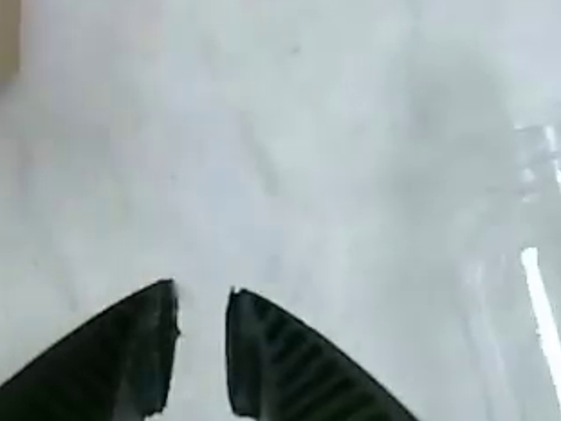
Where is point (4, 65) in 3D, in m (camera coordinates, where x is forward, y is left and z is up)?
(0.159, 0.054, 0.028)

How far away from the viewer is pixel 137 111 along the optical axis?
6.77 inches

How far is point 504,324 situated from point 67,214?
0.097m

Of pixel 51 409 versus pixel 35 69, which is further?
pixel 35 69

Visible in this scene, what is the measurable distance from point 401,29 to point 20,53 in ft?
0.261

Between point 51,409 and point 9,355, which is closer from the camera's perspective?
point 51,409

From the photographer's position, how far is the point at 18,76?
171mm

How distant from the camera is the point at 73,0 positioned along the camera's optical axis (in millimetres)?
169

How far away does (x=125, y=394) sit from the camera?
11.2 centimetres

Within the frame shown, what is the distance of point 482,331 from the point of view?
176 millimetres

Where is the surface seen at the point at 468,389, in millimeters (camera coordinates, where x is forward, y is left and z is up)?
(178, -41, -39)

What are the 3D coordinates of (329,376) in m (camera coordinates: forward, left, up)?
(0.116, -0.007, -0.024)

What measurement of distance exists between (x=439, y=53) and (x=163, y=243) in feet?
0.230

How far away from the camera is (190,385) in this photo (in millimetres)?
181

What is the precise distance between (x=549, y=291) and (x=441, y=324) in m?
0.023

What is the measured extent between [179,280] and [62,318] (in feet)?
0.092

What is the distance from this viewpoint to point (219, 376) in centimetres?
18.1

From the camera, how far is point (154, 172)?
17.4 centimetres

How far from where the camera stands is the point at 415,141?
6.74 inches

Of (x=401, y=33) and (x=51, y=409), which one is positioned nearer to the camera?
(x=51, y=409)

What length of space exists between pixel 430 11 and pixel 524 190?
0.136 ft
